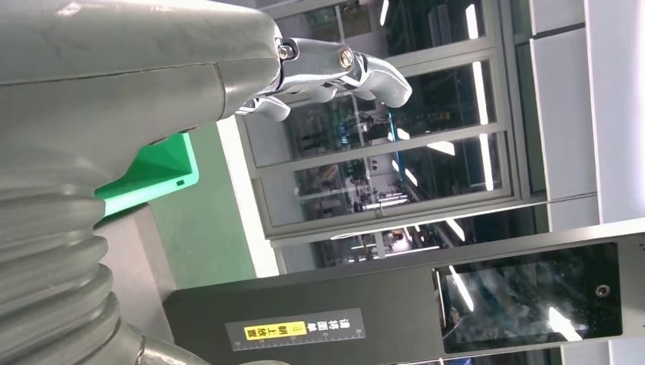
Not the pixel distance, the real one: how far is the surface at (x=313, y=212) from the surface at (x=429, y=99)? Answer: 4.3 feet
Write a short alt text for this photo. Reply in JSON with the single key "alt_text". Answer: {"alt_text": "Sideways view of a grey robot arm and hand indoors, with large windows and a dark panel bearing a label"}
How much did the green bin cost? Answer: Can't tell from a photo.
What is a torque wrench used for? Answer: A torque wrench is used to tighten a bolt or nut to a specific torque.
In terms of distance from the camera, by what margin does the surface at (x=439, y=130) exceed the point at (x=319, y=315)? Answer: 6.8 feet
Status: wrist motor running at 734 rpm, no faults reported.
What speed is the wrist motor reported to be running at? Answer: The wrist motor is reported to be running at 734 rpm.
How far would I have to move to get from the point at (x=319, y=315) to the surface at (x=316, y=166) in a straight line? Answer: 7.5 feet
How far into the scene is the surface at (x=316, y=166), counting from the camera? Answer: 9.0 feet
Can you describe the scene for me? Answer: The view is turned on its side and shows a grey robot arm with a ribbed section and a mechanical hand. Behind it are a bright green bin, a green floor and large framed windows reflecting strip lights. A dark panel with a glossy black section and a label with Chinese writing runs along the lower part.
